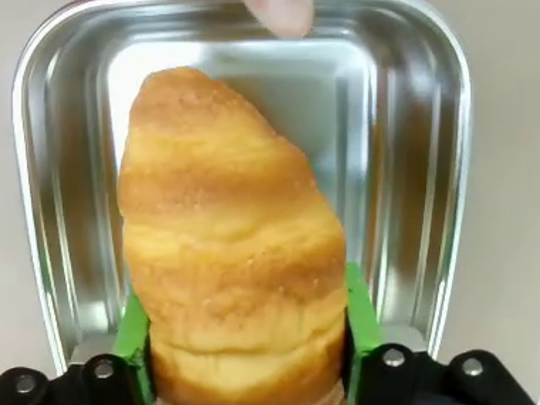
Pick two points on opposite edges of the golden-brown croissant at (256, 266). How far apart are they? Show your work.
True size ≈ 5.1 cm
Endpoints: (131, 278), (346, 258)
Apparent size = √((346 - 131)² + (278 - 258)²) = 216 px
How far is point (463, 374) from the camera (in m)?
0.091
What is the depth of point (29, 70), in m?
0.130
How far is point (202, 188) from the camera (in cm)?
11.1
